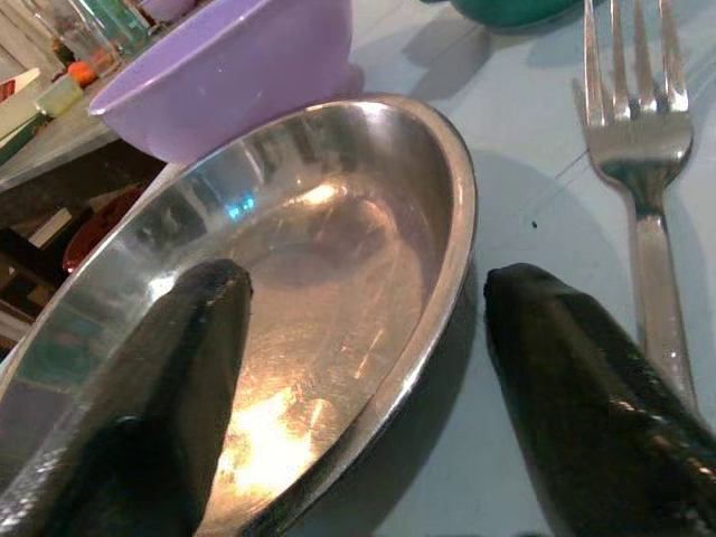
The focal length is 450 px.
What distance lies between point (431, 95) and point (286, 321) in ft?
0.34

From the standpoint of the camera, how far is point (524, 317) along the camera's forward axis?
87mm

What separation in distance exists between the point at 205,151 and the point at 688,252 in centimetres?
17.3

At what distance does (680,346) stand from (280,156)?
0.489 ft

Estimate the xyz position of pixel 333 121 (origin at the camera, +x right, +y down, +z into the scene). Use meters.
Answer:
(-0.009, -0.052, 0.166)

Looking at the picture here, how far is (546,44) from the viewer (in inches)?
6.46

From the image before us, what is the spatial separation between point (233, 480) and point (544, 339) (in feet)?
0.27

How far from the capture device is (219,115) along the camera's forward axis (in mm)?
176

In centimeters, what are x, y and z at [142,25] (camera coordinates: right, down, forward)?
(-48.3, -53.0, 100.6)

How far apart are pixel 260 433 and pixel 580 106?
13.1 cm

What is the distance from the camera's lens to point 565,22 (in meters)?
0.17

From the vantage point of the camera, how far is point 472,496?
0.08m

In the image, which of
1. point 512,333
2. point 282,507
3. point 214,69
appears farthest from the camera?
point 214,69

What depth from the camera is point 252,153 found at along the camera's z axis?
18.6cm

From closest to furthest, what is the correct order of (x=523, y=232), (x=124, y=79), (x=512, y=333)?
(x=512, y=333), (x=523, y=232), (x=124, y=79)

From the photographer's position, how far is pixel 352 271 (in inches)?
5.92

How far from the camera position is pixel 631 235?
102 mm

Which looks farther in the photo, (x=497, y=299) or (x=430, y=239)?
(x=430, y=239)

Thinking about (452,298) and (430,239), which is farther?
(430,239)

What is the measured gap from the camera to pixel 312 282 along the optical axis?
0.16m

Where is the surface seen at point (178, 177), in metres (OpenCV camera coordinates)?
(-0.078, -0.037, 0.195)

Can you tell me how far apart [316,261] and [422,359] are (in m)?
0.10
